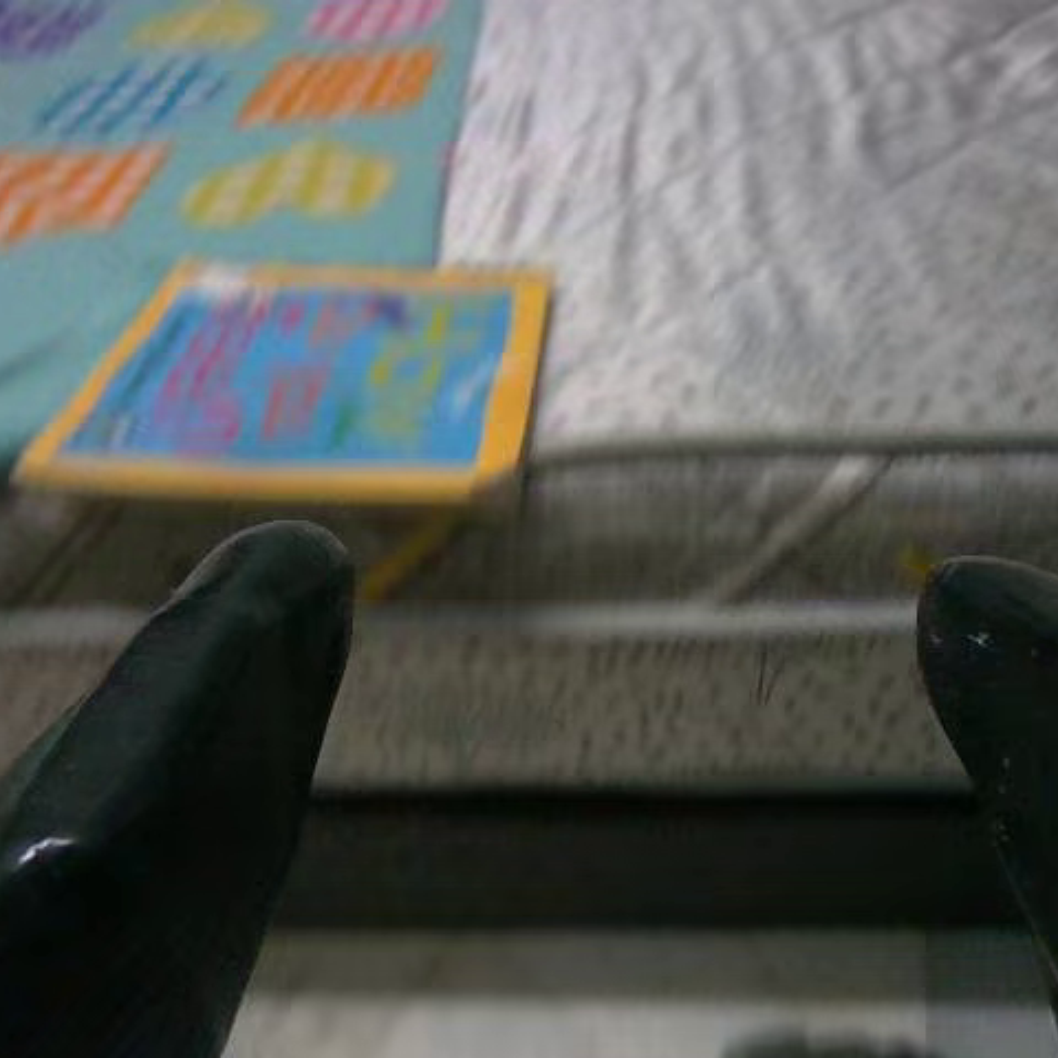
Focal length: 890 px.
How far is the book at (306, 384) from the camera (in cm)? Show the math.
Real size ≈ 19.0 cm
Endpoints: (89, 378), (534, 391)
Apparent size = √((534 - 89)² + (391 - 378)²) = 445 px
Distance = focal length × real size / apparent size = 890 × 19.0 / 445 = 38.0 cm
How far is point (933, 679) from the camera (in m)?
0.096
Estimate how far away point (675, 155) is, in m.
0.542
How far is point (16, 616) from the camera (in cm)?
37.4
